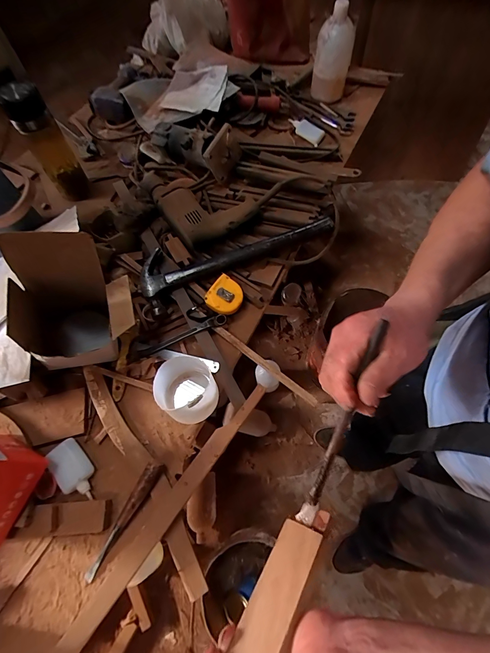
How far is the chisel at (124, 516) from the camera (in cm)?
44.4
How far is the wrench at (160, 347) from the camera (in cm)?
57.2
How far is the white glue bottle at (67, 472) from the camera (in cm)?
47.7
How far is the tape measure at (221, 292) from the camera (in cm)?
58.9
